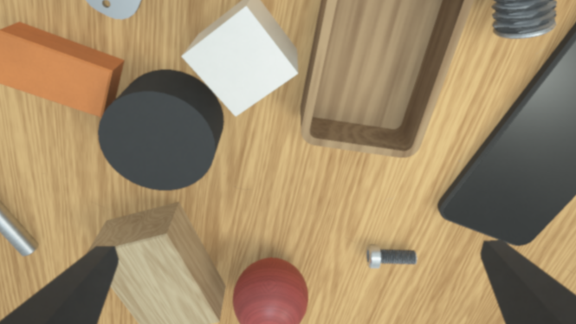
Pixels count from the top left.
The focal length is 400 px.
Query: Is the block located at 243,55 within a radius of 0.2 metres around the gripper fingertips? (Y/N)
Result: Y
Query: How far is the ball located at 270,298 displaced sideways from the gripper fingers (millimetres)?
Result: Left by 18 millimetres
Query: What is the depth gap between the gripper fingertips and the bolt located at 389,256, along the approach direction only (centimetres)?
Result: 12.6 centimetres
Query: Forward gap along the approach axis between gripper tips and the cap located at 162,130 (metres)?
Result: 0.103 metres
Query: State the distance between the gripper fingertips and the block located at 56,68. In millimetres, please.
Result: 165 millimetres
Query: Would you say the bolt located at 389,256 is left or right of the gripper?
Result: Right
